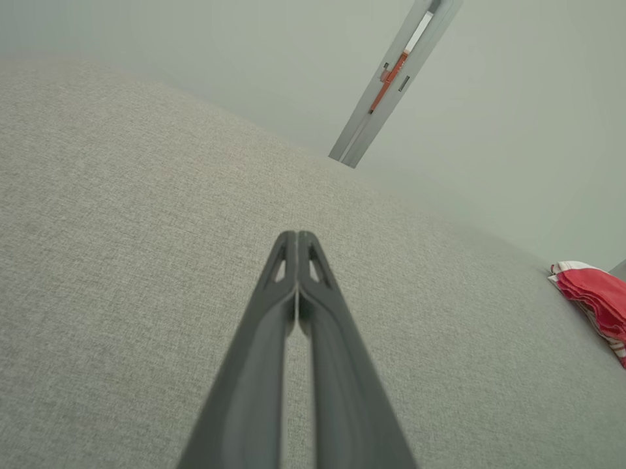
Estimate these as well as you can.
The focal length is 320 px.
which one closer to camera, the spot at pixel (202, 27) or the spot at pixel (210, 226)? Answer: spot at pixel (210, 226)
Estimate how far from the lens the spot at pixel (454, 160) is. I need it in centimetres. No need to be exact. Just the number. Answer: 83
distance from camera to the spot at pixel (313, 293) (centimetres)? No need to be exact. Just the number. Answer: 8
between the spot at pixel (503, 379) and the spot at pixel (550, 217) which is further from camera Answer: spot at pixel (550, 217)
